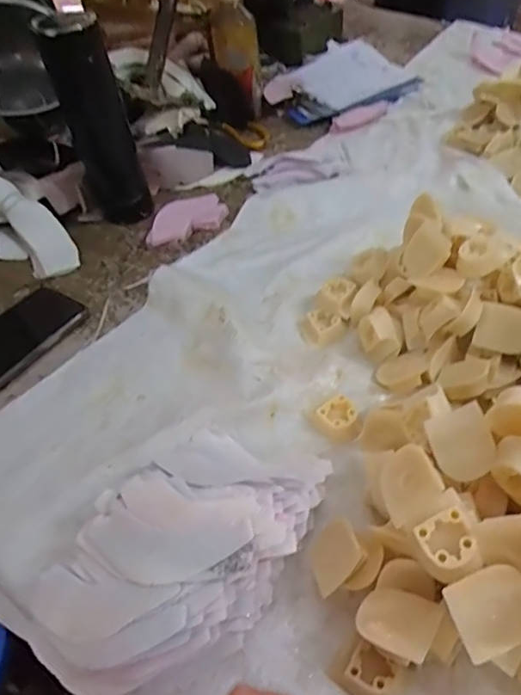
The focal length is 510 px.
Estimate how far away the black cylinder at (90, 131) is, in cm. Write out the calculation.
Opposite edges: (59, 12), (129, 224)
True size ≈ 25.9 cm
Apparent size = √((129 − 59)² + (224 − 12)²) = 223 px
Depth = focal length × true size ÷ apparent size = 510 × 25.9 ÷ 223 = 59.2 cm
